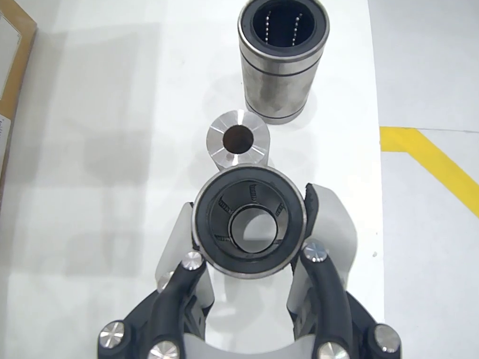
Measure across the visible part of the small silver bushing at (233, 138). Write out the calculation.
Real size ≈ 3.7 cm
Endpoints: (206, 142), (269, 135)
Apparent size = sqrt((269 - 206)^2 + (142 - 135)^2) = 63 px
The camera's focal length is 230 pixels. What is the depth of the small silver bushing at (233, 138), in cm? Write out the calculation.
Depth = focal length * real size / apparent size = 230 * 3.7 / 63 = 13.5 cm
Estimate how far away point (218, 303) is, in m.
0.168
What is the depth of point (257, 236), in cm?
15.4
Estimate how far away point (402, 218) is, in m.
0.751
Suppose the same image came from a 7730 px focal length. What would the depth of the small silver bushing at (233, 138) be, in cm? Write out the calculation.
Depth = focal length * real size / apparent size = 7730 * 3.7 / 63 = 454.0 cm
